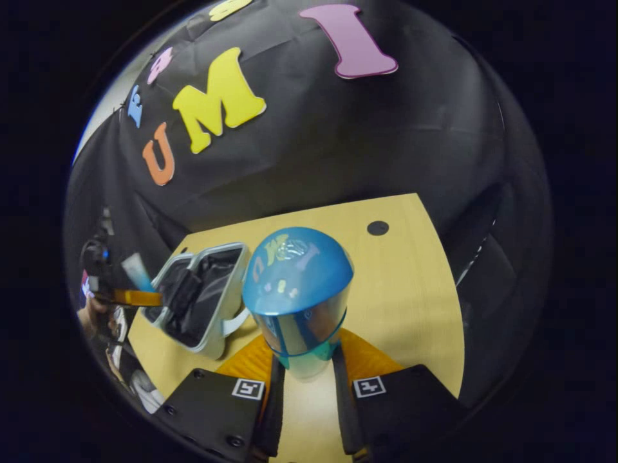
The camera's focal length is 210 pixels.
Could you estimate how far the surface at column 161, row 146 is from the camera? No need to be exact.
Around 0.59 meters.
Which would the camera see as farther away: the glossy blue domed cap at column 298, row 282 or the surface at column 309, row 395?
The surface at column 309, row 395.
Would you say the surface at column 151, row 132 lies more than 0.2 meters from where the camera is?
Yes.
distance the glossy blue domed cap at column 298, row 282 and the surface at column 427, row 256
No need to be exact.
Around 0.43 meters.
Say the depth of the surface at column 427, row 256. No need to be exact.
Around 0.40 meters.
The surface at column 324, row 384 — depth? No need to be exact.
Around 0.25 meters.
